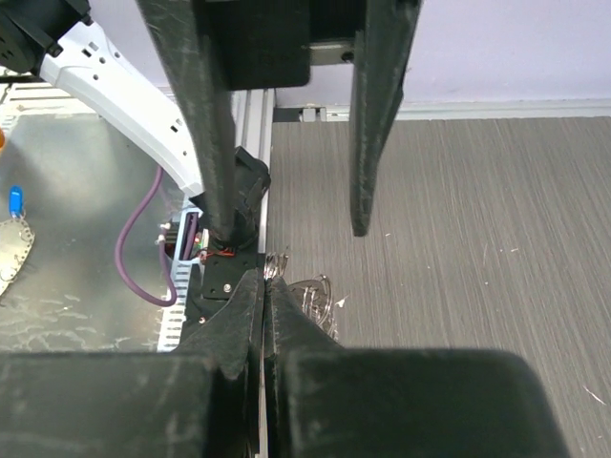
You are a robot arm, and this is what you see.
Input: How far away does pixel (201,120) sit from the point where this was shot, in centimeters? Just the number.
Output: 14.2
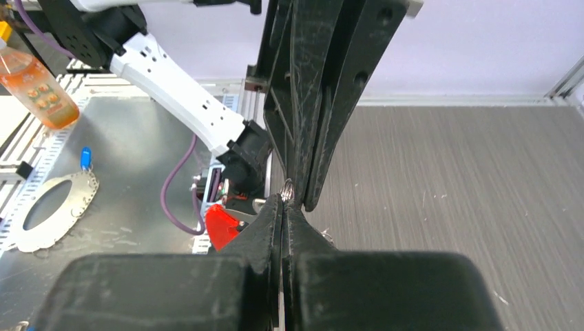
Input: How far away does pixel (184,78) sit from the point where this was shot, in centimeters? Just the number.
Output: 42.7
